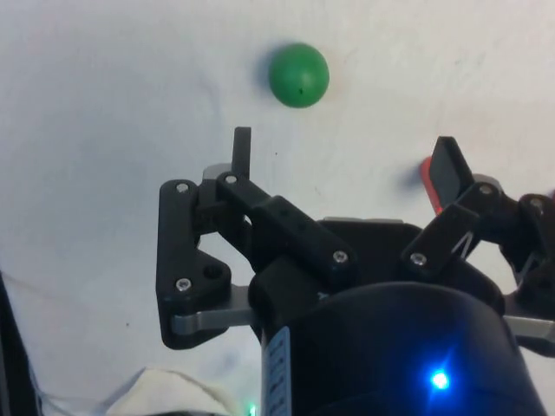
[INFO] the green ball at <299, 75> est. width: 4.3 cm.
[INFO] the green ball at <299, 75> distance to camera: 36.2 cm.
